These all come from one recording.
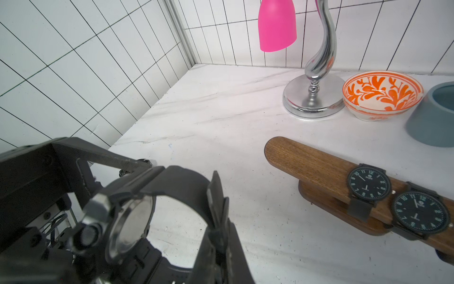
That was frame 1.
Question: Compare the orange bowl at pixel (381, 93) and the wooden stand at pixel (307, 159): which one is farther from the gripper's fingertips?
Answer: orange bowl

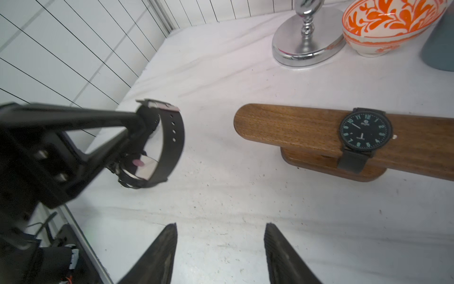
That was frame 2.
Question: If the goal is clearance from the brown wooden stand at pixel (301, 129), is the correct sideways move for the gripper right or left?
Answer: left

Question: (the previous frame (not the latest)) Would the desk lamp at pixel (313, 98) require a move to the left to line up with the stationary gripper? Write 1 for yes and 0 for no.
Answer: 1

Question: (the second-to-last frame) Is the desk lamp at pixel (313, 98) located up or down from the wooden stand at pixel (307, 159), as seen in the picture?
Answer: up

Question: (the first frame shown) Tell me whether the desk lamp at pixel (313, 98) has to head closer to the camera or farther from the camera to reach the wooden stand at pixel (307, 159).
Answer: closer

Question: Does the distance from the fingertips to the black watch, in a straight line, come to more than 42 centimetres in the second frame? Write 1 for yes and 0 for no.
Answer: 0

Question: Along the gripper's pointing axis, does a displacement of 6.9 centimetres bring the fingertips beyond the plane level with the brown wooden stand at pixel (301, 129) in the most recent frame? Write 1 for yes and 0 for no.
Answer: 0

